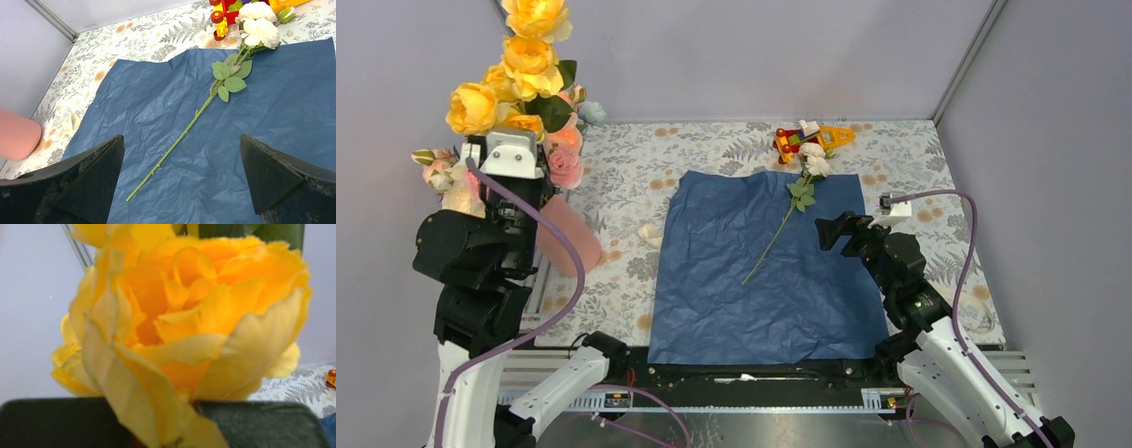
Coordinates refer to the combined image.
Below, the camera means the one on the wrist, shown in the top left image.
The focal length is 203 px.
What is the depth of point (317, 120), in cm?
30.4
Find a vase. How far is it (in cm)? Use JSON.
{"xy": [8, 137], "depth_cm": 52.1}
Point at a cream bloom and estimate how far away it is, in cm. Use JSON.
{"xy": [260, 30], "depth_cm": 37.2}
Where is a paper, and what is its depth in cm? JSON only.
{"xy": [281, 116], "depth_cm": 32.9}
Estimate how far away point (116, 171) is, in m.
0.132
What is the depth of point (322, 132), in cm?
29.3
